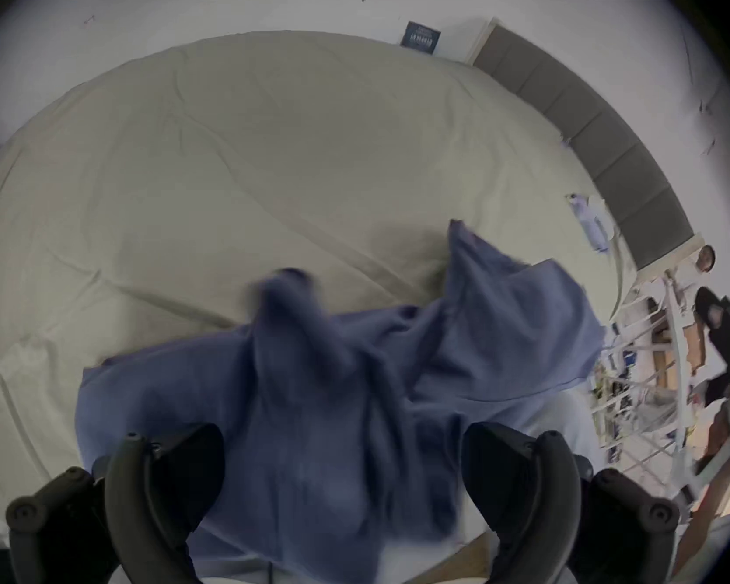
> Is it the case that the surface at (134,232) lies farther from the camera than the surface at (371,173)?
No
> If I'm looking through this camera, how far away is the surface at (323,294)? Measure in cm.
16.7 cm
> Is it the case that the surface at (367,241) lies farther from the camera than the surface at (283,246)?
Yes
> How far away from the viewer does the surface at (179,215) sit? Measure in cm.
14.9 cm
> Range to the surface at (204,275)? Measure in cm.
14.3 cm
